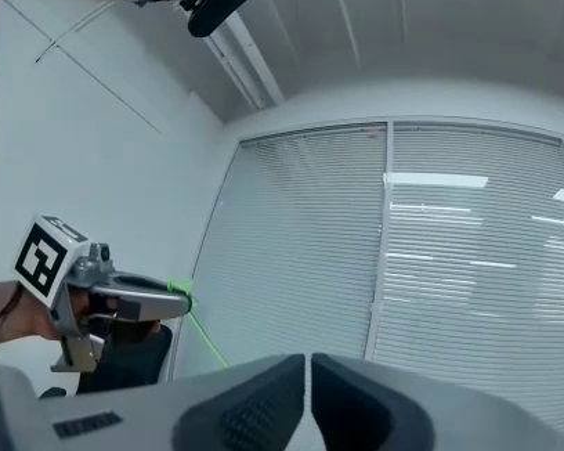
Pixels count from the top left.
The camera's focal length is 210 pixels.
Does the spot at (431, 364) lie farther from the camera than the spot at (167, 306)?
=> Yep.
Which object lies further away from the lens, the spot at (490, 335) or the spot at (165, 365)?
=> spot at (165, 365)
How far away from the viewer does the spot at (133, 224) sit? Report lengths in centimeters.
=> 111.0
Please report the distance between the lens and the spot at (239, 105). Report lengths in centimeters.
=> 180.4
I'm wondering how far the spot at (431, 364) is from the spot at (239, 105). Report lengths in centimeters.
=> 224.4
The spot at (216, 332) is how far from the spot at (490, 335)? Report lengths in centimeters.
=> 126.4
